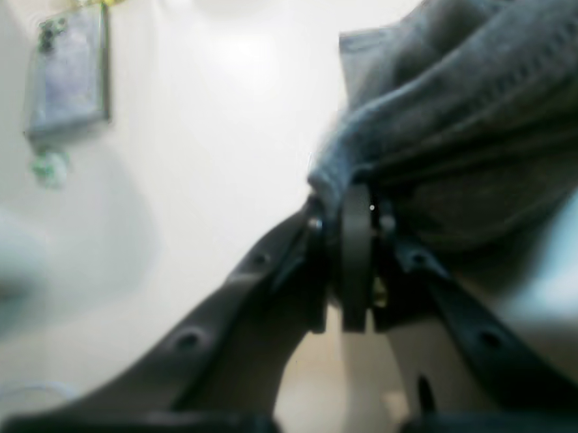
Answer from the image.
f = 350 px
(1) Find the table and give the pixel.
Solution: (214, 116)
